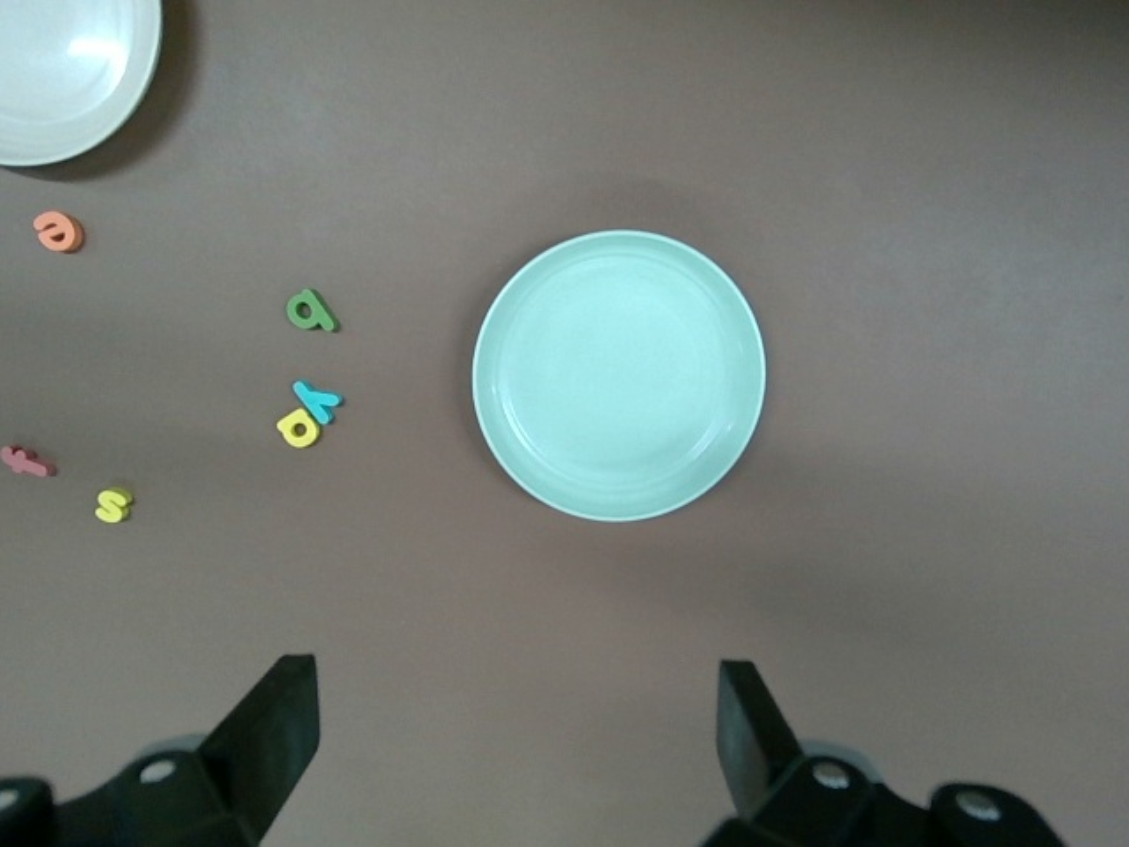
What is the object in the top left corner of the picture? It is a white dish, only partly in view.
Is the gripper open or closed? The gripper is open.
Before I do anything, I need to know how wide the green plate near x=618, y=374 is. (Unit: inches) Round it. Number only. 8
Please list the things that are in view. Two dishes, six small coloured letters, gripper fingers
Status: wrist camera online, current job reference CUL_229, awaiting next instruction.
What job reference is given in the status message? The job reference given is CUL_229.
